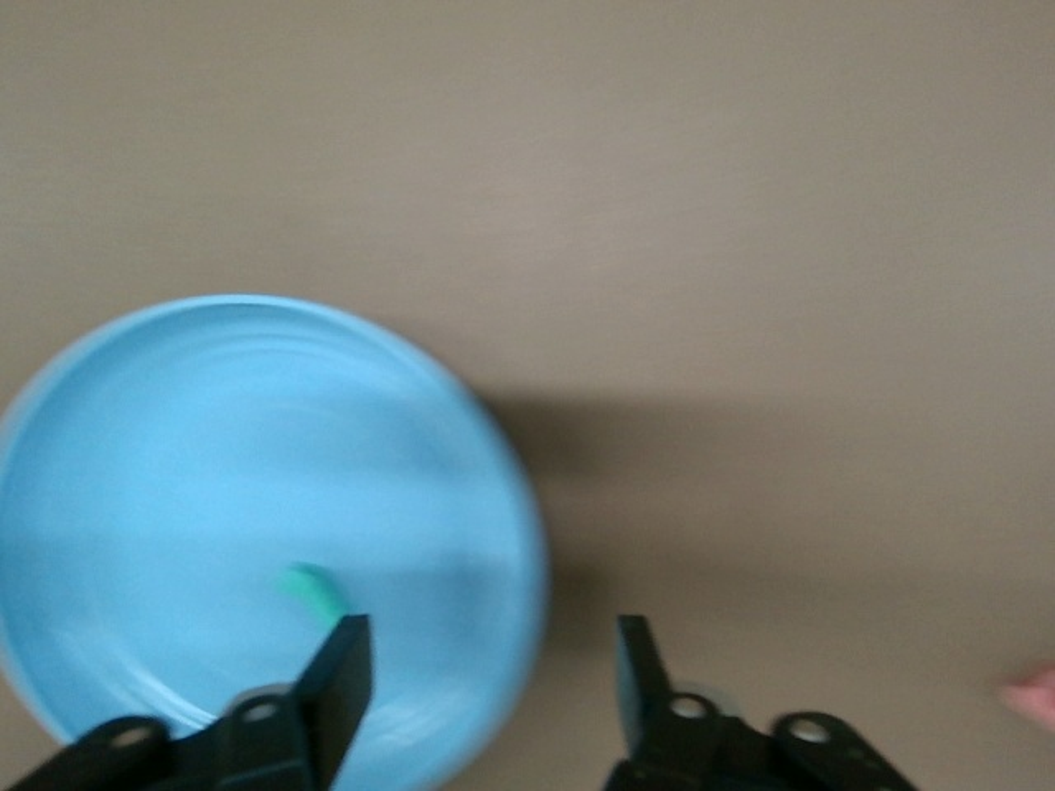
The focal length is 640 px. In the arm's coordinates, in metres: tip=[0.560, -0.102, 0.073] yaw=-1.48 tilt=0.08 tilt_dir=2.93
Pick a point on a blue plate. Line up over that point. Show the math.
Blue plate: pixel (218, 444)
Spot straight below the gripper: (508, 547)
Offset right in the picture ≈ -0.108 m
Offset up in the picture ≈ 0.036 m
Picture right, in the arm's axes = (cos(yaw), sin(yaw)) = (cos(-1.48), sin(-1.48)) = (0.091, -0.996)
Picture up, in the arm's axes = (-sin(yaw), cos(yaw)) = (0.996, 0.091)
Move = offset right × picture right + offset up × picture up = -0.108 × (0.091, -0.996) + 0.036 × (0.996, 0.091) = (0.026, 0.111) m
Goal = tip + move = (0.560, -0.102) + (0.026, 0.111) = (0.586, 0.009) m
Length of the move = √(0.026² + 0.111²) = 0.114 m
Lined up before the move (within 0.02 m)? 0.114 ≥ 0.02, so no
